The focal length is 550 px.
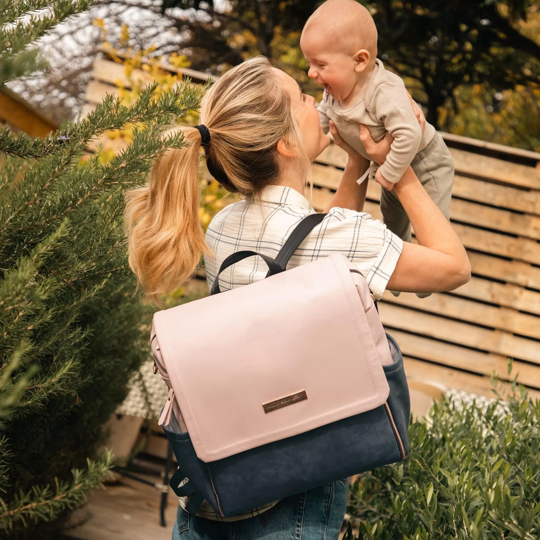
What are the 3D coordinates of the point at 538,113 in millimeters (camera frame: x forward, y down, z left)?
(5338, -1518, -2607)

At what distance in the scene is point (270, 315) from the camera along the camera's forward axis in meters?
1.02

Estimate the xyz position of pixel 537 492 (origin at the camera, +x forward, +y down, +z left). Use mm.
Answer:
(1184, 481, -577)

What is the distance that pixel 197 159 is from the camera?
4.11ft

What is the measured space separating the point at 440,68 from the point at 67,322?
502cm

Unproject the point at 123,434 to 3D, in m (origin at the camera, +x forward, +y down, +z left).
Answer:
(3.20, 0.96, 0.85)

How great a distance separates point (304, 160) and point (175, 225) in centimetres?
34

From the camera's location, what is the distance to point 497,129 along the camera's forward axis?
634 centimetres

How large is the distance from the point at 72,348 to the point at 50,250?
1.48 feet

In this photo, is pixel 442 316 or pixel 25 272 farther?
pixel 442 316

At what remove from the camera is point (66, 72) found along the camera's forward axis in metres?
6.49

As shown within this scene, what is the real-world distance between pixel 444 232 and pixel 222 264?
49 cm

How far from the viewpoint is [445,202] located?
5.17 ft

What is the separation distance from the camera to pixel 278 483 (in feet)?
3.41

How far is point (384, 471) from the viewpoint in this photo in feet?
5.15

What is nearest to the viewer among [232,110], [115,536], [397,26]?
[232,110]

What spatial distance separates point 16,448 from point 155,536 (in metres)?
1.34

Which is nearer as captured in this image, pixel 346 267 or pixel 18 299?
pixel 18 299

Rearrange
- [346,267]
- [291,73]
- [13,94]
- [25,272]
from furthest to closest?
1. [291,73]
2. [13,94]
3. [346,267]
4. [25,272]

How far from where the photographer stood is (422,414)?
9.99 ft

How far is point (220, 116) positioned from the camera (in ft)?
4.14

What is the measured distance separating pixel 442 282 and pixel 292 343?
0.38 metres

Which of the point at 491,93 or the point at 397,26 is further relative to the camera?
the point at 491,93
